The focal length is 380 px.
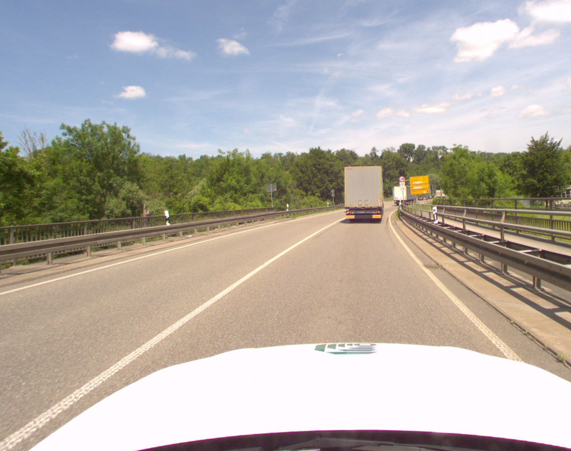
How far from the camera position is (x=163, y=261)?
35.2ft

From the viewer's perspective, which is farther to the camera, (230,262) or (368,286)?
(230,262)

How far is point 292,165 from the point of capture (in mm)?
67406

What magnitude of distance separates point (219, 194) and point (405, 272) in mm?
30244

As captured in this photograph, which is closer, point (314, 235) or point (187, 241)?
point (187, 241)

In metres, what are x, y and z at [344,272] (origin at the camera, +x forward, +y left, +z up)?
(8.03, -1.31, -0.98)

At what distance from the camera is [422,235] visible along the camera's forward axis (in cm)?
1457

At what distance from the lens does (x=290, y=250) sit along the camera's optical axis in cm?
1207

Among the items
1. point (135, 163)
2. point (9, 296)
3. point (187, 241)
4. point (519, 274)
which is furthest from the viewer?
point (135, 163)

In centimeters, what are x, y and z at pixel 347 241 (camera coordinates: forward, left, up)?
(1417, -242, -59)

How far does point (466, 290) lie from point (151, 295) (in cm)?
525

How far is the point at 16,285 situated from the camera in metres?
8.25

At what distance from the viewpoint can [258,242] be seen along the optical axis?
1495 cm

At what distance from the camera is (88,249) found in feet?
42.5

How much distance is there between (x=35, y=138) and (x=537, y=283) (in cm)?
5688

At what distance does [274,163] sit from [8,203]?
26.0m

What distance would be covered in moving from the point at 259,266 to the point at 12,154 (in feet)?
49.8

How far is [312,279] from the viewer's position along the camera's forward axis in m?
7.47

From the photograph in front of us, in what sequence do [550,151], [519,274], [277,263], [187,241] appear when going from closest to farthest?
1. [519,274]
2. [277,263]
3. [187,241]
4. [550,151]

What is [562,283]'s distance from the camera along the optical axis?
410 cm

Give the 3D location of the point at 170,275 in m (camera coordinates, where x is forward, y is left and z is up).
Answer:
(8.64, 2.36, -1.03)

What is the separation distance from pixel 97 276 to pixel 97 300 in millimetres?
2379

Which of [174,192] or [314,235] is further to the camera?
[174,192]
